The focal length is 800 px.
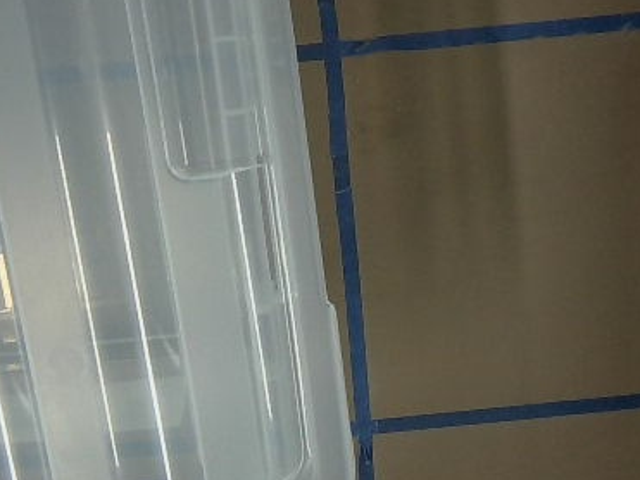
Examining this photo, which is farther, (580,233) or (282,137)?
(580,233)

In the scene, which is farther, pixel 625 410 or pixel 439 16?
pixel 625 410

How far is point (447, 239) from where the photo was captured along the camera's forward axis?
1.619 ft

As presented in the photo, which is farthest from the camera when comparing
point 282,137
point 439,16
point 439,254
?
point 439,254

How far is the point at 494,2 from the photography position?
46.2cm

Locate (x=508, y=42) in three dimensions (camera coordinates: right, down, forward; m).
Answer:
(0.111, -0.117, 0.467)

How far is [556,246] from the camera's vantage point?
0.494 metres

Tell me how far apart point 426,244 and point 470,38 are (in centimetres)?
12.6

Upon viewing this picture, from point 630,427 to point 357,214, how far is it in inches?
8.97

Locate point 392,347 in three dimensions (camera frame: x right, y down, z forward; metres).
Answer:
(0.046, 0.068, 0.509)

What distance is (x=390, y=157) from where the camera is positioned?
0.482 meters

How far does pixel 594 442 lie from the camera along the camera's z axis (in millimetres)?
524

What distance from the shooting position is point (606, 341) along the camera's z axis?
50.8 cm

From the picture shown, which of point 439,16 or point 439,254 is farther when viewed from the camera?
point 439,254

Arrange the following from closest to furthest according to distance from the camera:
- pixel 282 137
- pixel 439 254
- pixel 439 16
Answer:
pixel 282 137 → pixel 439 16 → pixel 439 254

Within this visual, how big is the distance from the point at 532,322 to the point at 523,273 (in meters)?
0.032

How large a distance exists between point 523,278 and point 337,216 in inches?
4.85

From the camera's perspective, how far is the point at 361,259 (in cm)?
49.6

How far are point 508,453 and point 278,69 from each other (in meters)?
0.331

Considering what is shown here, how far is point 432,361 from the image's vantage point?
0.511 m

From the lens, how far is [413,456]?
526mm

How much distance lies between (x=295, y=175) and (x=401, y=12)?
19.7cm

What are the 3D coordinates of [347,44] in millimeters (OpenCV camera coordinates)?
(16, -115, 468)
